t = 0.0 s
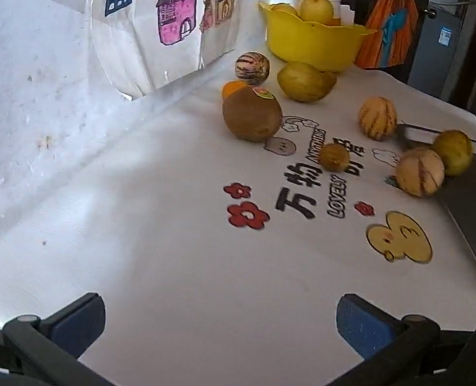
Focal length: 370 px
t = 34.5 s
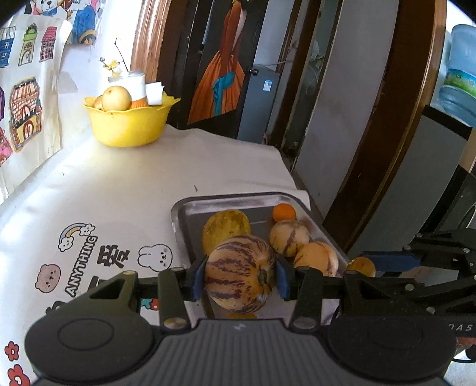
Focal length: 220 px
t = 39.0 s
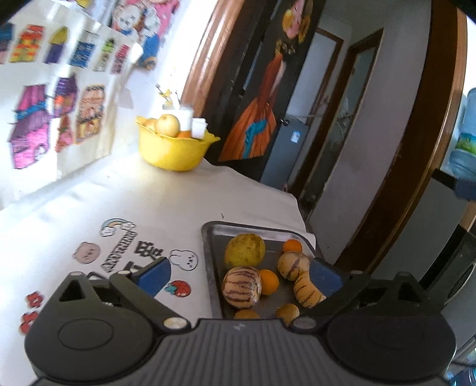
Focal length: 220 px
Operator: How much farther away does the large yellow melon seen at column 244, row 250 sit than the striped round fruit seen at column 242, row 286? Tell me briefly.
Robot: Close to 5.2 centimetres.
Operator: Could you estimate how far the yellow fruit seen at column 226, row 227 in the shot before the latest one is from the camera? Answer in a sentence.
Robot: The camera is 22.3 centimetres from the yellow fruit seen at column 226, row 227 in the shot before the latest one.
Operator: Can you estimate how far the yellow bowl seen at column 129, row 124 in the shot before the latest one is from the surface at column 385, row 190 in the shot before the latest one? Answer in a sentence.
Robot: They're about 85.3 centimetres apart.
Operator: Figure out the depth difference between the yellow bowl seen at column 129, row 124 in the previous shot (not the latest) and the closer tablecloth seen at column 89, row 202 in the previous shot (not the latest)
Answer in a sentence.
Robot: That's about 9.0 centimetres.
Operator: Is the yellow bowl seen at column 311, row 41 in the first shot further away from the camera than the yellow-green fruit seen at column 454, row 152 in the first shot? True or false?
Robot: True.
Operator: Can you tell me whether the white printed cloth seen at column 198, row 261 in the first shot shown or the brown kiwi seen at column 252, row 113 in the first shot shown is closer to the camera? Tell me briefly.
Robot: The white printed cloth, I think.
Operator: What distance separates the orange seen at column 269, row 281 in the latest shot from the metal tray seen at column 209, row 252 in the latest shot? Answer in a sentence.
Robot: That's roughly 9.3 centimetres.
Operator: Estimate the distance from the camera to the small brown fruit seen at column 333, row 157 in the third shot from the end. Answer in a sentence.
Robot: It's 32.4 centimetres away.
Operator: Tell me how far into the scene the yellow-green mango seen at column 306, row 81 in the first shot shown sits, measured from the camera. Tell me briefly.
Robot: Somewhere near 45.3 centimetres.
